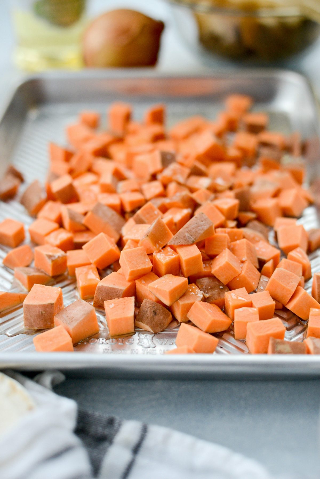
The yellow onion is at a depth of 24 inches.
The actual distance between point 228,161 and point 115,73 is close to 6 inches.
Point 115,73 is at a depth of 24 inches.
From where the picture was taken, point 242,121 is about 24 inches away.
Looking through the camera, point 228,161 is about 21 inches away.
